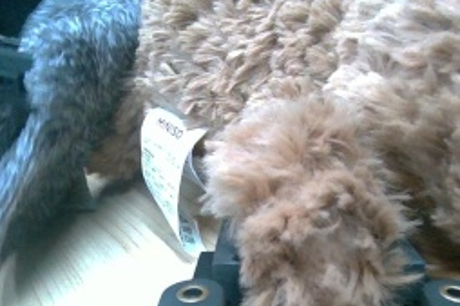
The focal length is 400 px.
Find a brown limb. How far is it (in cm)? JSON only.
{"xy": [310, 263], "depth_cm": 7.3}
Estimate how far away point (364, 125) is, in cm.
8.7
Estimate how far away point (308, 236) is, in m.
0.073
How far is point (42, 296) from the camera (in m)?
0.213
